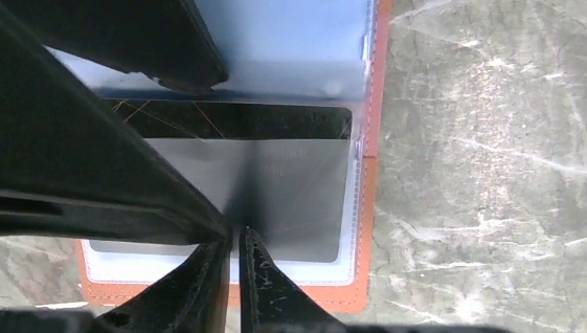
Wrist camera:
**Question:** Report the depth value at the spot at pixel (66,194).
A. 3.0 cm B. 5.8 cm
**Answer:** B

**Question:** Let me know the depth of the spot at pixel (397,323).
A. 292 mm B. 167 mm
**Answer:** B

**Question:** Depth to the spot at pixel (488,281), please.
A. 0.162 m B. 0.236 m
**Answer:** A

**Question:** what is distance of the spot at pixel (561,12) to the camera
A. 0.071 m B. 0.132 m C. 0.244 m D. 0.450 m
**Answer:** B

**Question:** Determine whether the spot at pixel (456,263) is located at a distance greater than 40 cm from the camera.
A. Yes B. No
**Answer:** B

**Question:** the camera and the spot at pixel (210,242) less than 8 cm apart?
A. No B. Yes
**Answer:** A

